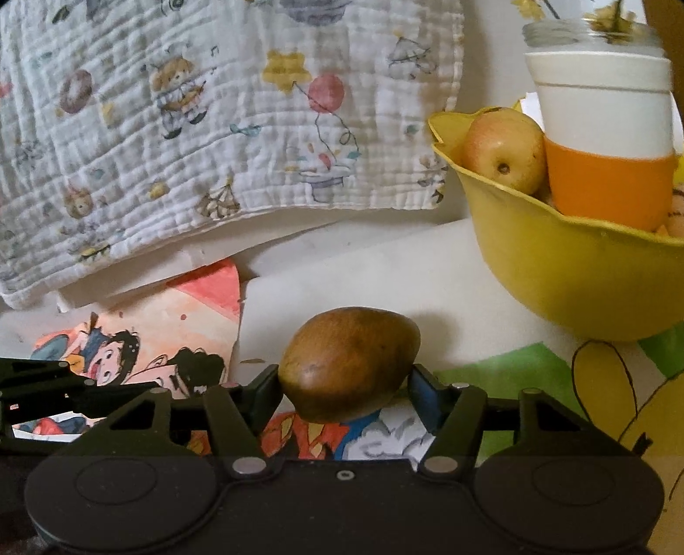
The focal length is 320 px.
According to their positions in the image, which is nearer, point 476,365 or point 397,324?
point 397,324

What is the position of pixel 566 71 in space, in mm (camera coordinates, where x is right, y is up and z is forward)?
(95, 90, 94)

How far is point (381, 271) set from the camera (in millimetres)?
250

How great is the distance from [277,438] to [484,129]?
21.0cm

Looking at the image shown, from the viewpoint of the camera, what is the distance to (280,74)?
173 mm

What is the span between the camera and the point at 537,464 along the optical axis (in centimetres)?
4.7

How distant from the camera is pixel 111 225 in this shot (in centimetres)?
21.6

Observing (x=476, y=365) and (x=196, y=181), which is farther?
(x=196, y=181)

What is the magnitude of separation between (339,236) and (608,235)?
0.705ft

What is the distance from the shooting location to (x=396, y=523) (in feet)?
0.126

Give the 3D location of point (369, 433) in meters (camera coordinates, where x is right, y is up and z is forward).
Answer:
(0.014, -0.078, 0.151)

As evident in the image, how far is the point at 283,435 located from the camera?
0.159 meters

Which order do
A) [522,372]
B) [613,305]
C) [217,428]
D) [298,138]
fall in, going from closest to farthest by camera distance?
[217,428], [613,305], [522,372], [298,138]

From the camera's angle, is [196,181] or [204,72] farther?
[196,181]

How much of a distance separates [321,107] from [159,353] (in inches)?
9.09

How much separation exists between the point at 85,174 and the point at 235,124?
0.131m

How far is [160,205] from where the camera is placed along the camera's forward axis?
217mm

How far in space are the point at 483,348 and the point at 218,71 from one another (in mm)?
235

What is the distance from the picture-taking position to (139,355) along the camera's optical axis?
25.0cm

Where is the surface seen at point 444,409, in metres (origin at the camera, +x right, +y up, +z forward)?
(0.033, -0.043, 0.097)

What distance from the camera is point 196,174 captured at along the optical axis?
0.208 m

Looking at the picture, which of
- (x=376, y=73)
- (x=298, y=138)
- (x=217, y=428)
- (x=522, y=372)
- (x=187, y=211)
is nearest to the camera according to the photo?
(x=217, y=428)

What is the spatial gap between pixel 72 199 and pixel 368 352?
0.259 metres
